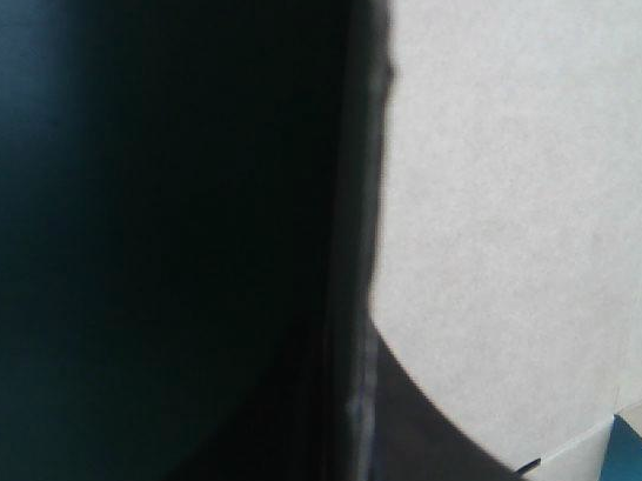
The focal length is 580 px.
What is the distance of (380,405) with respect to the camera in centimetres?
8.4

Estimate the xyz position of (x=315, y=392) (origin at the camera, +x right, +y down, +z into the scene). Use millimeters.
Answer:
(-1, 24, 92)

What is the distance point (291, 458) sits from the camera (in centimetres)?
7.1

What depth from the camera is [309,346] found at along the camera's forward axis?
4.04 inches

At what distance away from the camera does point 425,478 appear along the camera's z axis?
6.6cm

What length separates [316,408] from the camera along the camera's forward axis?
9.3 cm

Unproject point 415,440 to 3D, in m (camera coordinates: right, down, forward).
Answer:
(0.012, 0.025, 0.075)

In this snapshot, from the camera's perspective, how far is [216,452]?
7.3 cm

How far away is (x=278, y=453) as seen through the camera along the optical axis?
0.238 feet

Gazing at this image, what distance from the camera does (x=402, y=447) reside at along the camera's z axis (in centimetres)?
7.3

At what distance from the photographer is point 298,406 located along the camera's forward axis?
84mm
